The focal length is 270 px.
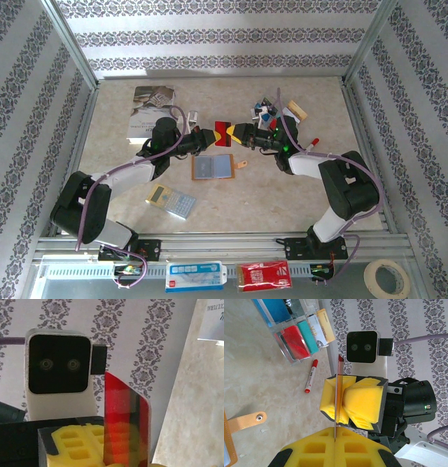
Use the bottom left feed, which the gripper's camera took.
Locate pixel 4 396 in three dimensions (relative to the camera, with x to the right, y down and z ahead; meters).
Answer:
(-0.280, 0.033, 0.724)

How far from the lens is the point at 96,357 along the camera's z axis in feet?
0.635

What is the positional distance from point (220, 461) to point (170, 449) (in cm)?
21.9

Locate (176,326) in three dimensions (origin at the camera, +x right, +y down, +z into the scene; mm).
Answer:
(175, -155, 718)

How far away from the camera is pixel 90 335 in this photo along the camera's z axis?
0.711 meters

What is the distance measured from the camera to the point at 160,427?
76.9 cm

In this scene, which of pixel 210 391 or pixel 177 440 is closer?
pixel 210 391

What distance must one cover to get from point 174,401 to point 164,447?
0.113 m

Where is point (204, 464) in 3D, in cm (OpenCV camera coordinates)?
(15.3, 13.5, 43.3)

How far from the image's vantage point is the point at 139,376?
738mm

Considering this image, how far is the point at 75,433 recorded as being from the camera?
16.3 centimetres

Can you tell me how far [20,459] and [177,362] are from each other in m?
0.618

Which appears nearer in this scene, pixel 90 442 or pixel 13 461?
pixel 90 442

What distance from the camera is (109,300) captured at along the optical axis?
0.698 metres

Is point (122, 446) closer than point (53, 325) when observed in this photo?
Yes

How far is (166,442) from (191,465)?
6.50 inches

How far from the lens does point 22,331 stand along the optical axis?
698mm

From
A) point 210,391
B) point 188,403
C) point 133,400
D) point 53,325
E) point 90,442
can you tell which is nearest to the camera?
point 133,400

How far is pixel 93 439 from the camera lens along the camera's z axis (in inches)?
6.02

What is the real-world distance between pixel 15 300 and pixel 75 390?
0.573 metres

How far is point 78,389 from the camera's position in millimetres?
196

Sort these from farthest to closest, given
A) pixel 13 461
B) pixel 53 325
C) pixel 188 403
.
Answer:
1. pixel 53 325
2. pixel 188 403
3. pixel 13 461

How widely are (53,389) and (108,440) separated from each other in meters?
0.099
